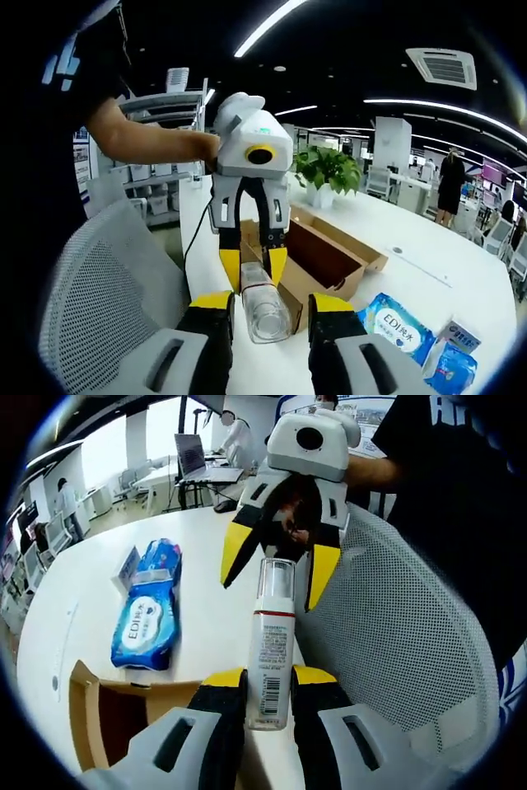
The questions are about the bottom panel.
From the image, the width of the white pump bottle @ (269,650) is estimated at 0.026 metres.
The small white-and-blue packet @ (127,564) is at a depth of 0.303 metres.
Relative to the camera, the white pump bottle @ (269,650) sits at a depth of 0.100 metres.
